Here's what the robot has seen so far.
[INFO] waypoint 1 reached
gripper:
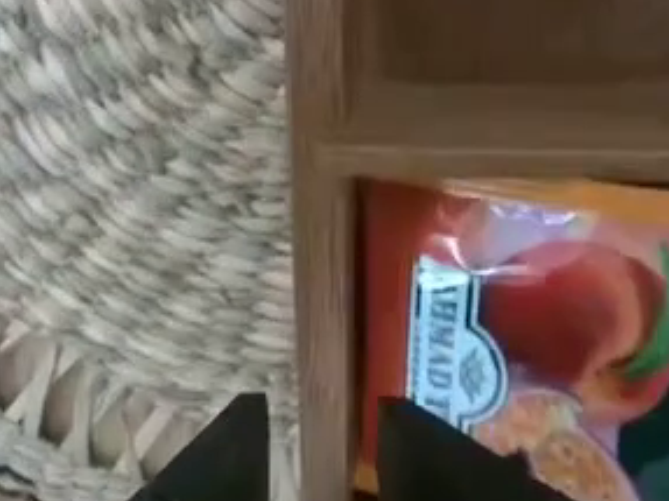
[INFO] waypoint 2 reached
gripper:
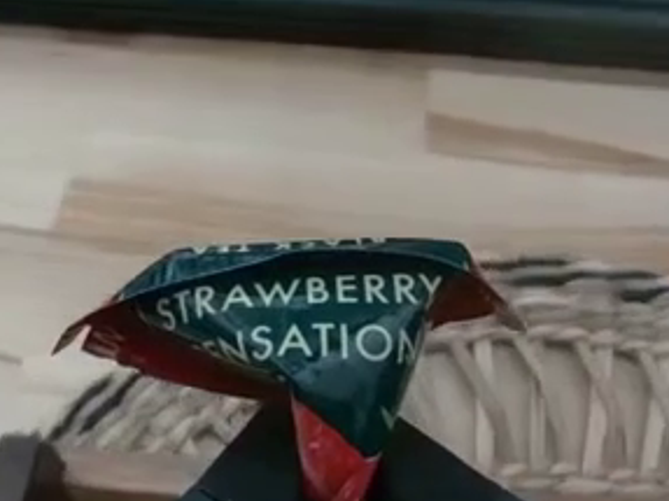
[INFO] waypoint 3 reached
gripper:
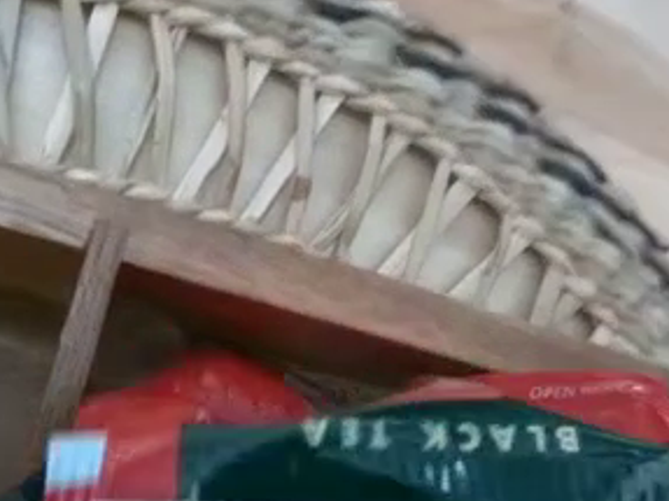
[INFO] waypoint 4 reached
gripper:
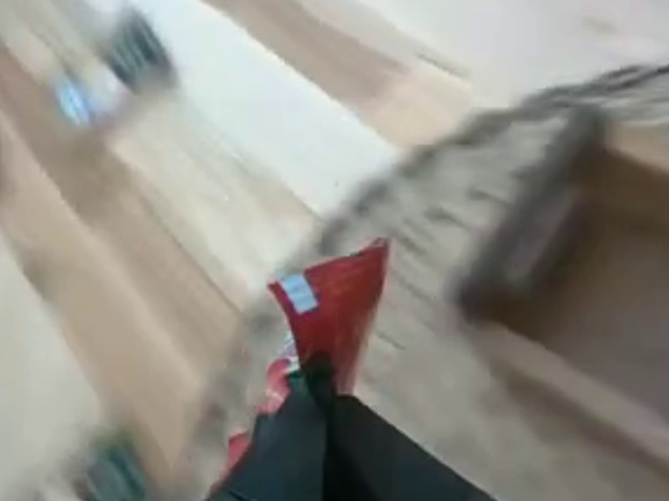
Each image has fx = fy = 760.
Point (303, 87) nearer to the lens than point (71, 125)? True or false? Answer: true
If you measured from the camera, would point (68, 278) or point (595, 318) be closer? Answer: point (595, 318)
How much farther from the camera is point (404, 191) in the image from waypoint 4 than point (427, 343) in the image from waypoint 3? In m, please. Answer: 0.200 m
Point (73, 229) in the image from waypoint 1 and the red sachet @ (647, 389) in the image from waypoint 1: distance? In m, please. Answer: 0.130 m
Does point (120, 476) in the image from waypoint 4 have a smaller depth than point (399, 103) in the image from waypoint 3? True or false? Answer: false
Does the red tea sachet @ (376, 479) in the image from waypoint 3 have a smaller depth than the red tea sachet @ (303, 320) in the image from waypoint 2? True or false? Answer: true
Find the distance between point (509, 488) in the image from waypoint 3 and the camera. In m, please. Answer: 0.066 m
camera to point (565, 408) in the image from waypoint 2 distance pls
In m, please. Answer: 0.200 m
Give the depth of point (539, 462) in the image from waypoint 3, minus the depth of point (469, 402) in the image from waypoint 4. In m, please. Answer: -0.204 m
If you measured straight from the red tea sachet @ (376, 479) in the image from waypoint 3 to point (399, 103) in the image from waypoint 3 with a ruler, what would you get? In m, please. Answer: 0.117 m
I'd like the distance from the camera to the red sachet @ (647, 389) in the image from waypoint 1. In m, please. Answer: 0.112 m
